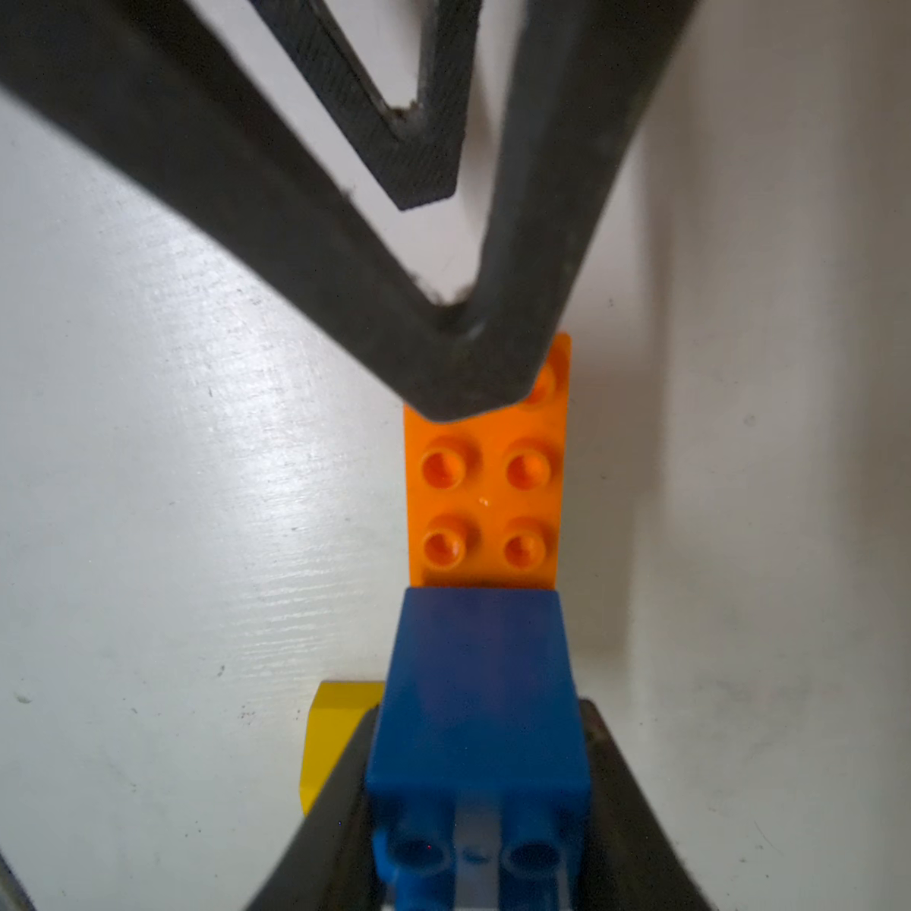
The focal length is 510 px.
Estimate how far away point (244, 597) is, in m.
0.183
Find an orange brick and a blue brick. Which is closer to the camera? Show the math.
Orange brick: at (483, 466), depth ~ 9.7 cm
Blue brick: at (479, 786), depth ~ 6.8 cm
Compare the depths: 6.8 < 9.7
Closer: blue brick
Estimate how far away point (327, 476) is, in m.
0.168
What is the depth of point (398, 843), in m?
0.070
